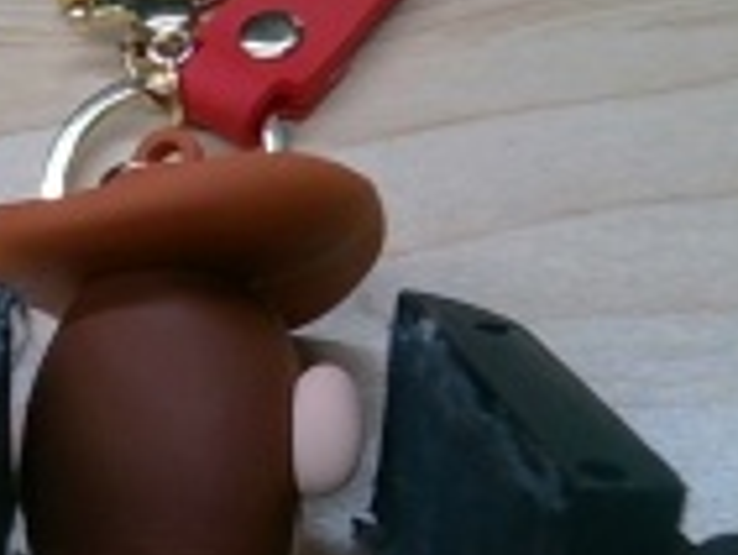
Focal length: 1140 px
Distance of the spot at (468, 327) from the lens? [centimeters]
About 9 centimeters.

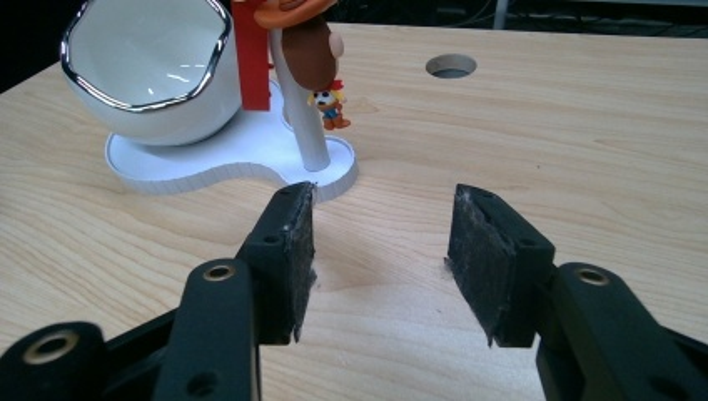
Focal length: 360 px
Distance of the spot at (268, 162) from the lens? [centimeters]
About 28 centimeters.

